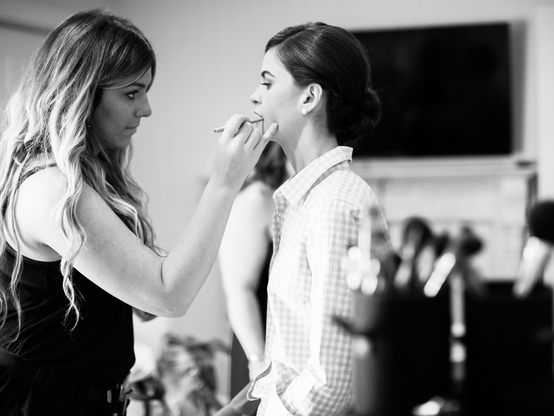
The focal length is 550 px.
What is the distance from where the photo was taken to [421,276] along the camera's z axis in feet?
1.57

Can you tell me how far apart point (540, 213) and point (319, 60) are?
624mm

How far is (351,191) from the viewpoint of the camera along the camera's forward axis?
35.1 inches

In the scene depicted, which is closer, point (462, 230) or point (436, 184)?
point (462, 230)

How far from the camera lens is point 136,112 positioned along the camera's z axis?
3.50 ft

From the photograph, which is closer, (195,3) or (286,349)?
(286,349)

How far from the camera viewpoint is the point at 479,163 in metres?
3.40

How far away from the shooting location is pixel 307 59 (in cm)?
102

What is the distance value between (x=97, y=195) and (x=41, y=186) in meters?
0.09

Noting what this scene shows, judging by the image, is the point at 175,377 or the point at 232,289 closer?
the point at 232,289

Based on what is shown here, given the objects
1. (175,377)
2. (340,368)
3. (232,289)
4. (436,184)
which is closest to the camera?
(340,368)

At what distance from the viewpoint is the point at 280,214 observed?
106 centimetres

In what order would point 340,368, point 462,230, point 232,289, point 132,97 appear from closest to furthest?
point 462,230 → point 340,368 → point 132,97 → point 232,289

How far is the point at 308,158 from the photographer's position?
106 cm

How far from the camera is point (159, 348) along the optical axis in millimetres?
2780

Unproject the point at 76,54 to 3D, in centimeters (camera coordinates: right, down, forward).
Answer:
(-36, -27, 98)

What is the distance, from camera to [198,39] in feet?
12.4

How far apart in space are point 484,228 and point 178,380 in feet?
6.56

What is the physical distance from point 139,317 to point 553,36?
2.89 metres

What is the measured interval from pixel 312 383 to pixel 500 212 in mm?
2833

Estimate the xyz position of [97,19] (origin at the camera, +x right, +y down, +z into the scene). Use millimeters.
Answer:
(-333, -349, 1017)

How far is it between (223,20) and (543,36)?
2011 millimetres

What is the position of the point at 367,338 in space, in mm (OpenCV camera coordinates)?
(79, 114, 476)
